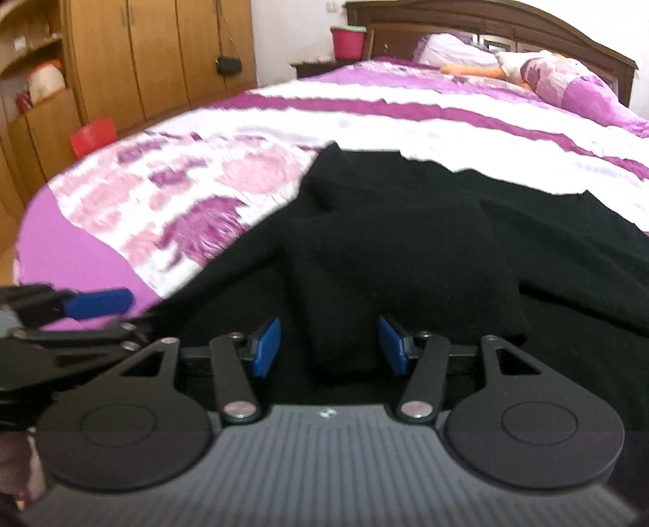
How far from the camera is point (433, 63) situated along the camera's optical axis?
1.51 metres

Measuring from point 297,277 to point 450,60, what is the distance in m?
1.87

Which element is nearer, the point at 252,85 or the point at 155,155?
the point at 155,155

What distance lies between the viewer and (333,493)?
36 millimetres

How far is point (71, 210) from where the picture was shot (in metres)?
0.33

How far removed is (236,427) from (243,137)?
478mm

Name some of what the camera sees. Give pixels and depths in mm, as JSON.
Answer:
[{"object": "garment", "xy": [406, 259], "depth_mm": 167}]

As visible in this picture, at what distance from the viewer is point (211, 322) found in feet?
0.58

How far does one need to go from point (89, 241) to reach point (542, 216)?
48.5 cm

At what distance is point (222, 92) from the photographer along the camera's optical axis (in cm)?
212.1

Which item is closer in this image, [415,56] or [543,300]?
[543,300]

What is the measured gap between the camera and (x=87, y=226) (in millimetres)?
288

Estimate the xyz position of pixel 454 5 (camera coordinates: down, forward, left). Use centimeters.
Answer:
(-161.7, 136.1, -82.4)

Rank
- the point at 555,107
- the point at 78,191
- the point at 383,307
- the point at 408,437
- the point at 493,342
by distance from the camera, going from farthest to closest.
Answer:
the point at 555,107 > the point at 78,191 > the point at 383,307 > the point at 493,342 > the point at 408,437

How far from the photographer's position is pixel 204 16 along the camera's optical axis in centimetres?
163.3

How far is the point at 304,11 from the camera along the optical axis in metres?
1.86

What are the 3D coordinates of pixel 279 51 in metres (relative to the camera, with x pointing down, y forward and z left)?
(-1.721, 2.182, 0.425)

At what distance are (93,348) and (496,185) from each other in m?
0.37
